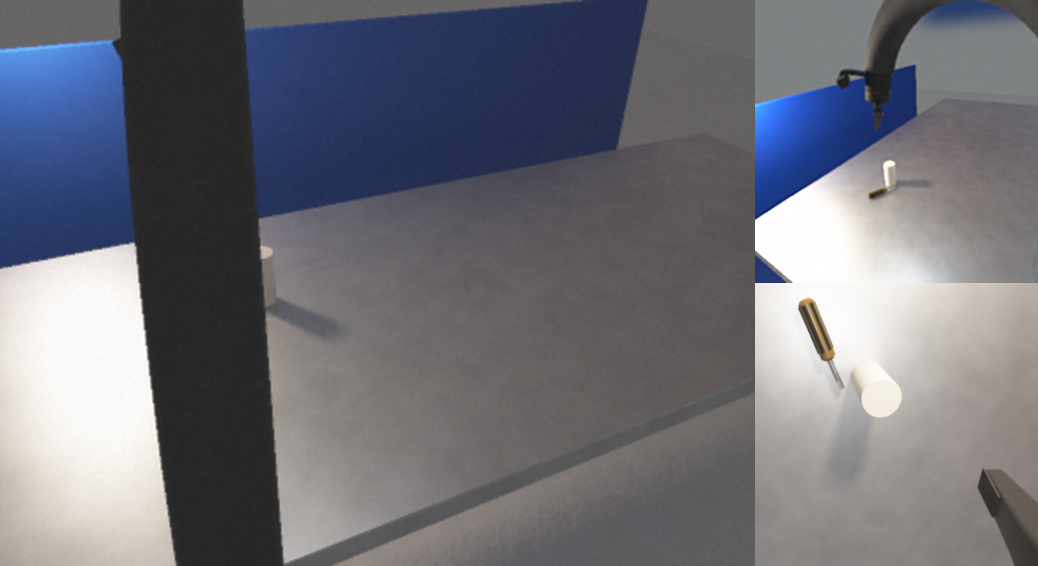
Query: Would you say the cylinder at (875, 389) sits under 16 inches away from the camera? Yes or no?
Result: Yes.
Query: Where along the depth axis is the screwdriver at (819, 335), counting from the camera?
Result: ~12.5 inches.
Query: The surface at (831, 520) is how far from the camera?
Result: ~16.7 inches.
